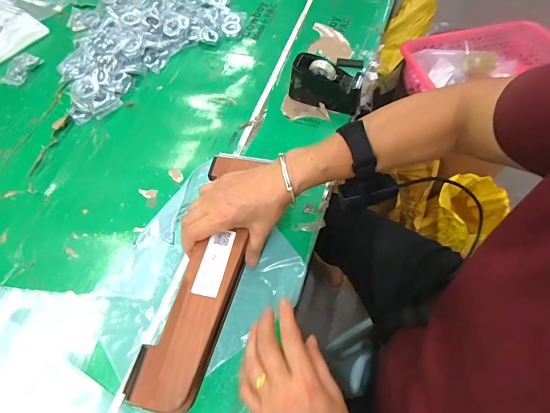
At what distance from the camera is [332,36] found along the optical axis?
0.624 metres

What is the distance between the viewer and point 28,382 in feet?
1.325

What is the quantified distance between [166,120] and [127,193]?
135 millimetres

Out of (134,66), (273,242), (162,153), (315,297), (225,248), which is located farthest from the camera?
(315,297)

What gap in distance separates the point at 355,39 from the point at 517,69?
0.485m

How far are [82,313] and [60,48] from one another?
472 millimetres

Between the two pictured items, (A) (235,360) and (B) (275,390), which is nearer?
(B) (275,390)

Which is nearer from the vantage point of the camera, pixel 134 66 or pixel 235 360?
pixel 235 360

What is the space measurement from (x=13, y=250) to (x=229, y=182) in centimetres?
31.5

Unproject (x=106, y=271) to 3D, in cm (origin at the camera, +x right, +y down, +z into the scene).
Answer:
(-21.6, 8.4, 45.9)

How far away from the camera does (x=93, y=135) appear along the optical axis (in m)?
0.556

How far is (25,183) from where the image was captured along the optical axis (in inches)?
20.68

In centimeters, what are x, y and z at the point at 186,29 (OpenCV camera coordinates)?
(-15.5, -31.5, 61.9)

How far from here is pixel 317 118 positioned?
21.60 inches

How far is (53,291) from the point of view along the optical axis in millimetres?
452

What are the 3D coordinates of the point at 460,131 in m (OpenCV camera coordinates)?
(0.194, -0.078, 0.344)

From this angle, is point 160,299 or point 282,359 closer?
point 282,359

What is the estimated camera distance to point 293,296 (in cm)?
44.2

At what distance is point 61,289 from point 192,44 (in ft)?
1.467

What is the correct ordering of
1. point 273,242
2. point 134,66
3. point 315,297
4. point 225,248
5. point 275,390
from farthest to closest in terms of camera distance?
point 315,297
point 134,66
point 273,242
point 225,248
point 275,390

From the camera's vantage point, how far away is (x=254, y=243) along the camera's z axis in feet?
1.374

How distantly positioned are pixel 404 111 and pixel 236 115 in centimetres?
29.5

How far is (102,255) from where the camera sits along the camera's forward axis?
0.470 meters
